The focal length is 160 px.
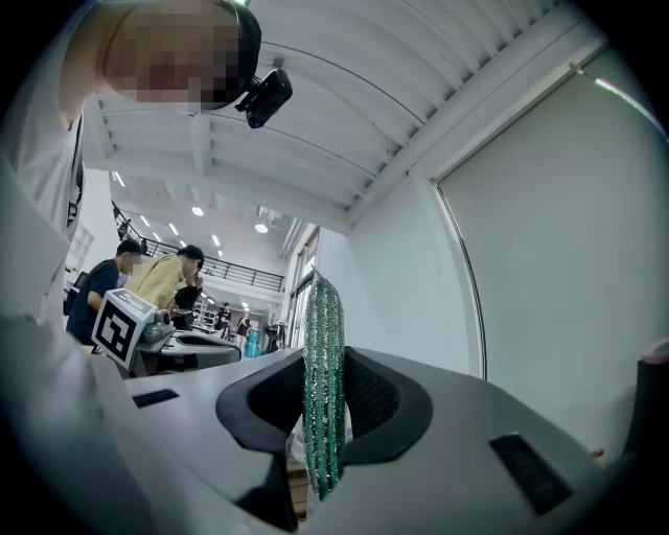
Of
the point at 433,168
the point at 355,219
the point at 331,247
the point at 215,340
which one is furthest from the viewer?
the point at 331,247

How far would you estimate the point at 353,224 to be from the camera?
6.477 feet

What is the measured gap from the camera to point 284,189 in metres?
1.709

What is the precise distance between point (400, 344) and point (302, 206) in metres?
1.671

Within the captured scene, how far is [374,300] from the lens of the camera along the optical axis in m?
1.325

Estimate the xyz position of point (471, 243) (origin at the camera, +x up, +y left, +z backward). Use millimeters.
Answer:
(150, -901, -828)

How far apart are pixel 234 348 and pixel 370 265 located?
1.411 m

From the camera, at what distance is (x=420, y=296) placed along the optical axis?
3.068 ft

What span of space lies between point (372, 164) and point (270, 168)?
3.587 ft

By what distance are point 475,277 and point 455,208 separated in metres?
0.541

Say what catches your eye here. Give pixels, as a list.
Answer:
- green scrubber (322,366)

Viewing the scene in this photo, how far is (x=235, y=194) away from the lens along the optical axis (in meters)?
1.534

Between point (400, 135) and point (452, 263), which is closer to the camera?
point (452, 263)

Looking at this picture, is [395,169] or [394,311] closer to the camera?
[394,311]

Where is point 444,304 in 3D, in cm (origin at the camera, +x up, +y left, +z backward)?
(-21.2, -63.2, -77.5)

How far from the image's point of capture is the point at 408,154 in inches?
45.23

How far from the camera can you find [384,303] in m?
1.215

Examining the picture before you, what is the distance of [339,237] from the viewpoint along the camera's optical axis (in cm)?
236.3
